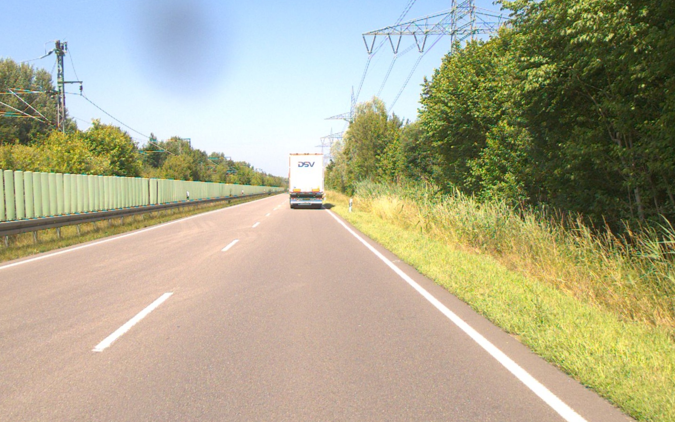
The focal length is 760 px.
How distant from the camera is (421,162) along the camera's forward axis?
4733cm

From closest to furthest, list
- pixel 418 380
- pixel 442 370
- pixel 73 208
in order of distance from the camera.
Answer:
pixel 418 380 → pixel 442 370 → pixel 73 208

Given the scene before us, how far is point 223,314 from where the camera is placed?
30.5 feet

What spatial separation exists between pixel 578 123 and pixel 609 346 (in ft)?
39.6

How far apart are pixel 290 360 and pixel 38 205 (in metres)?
16.0

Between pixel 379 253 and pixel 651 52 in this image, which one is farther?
pixel 379 253

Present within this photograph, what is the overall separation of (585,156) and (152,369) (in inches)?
525

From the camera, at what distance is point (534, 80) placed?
52.6ft

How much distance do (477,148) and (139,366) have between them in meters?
22.4

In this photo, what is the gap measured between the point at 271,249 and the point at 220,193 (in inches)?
1911

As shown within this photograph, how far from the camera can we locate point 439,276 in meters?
13.1

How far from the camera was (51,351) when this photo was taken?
23.2ft

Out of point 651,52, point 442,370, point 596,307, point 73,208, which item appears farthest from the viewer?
point 73,208

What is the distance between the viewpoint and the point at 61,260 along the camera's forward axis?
1613 centimetres

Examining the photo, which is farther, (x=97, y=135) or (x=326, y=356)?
(x=97, y=135)

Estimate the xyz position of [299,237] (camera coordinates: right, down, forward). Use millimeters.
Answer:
(-1207, 808, 24087)

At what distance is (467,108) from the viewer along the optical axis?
27068 mm

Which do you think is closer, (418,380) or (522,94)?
(418,380)

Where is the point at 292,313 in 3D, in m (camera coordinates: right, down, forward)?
(-0.57, 1.21, 9.43)

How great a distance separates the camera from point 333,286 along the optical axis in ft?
39.7

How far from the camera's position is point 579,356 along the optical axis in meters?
6.71

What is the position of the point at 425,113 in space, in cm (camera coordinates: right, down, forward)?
(373, -396, 3206)

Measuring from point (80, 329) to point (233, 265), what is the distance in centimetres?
715
